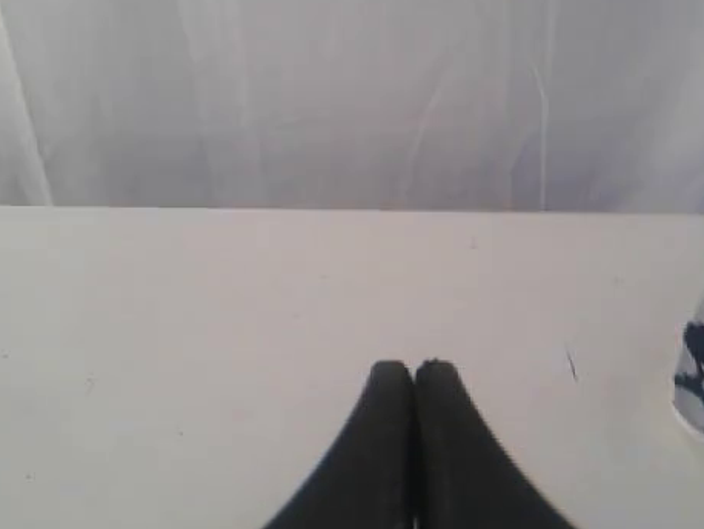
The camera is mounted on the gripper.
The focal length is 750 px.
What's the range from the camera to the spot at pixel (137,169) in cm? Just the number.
81.0
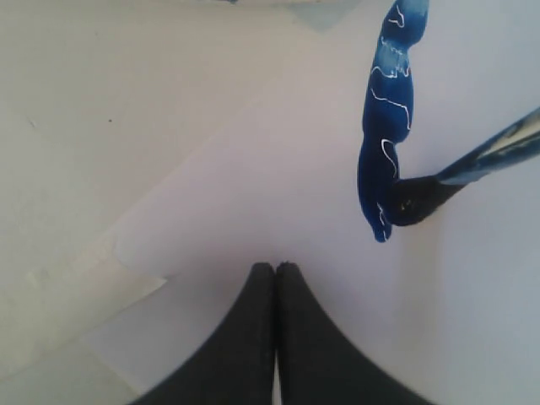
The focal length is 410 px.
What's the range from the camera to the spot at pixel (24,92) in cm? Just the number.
12.5
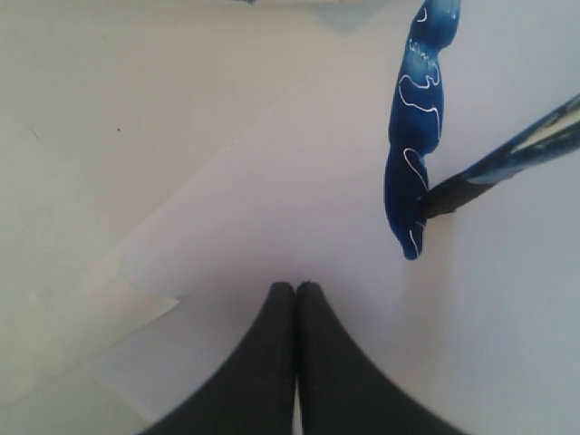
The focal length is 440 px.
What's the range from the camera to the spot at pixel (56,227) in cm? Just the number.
11.9
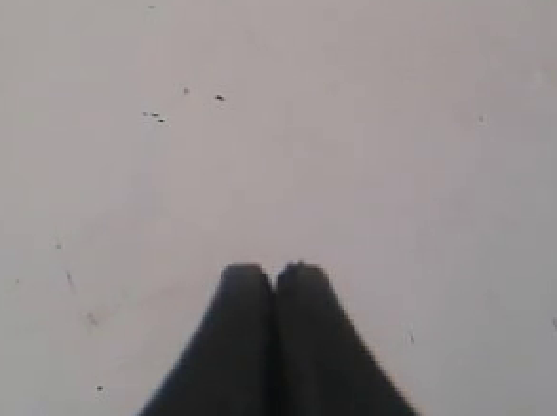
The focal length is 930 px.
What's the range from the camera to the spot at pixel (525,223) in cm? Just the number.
27.8
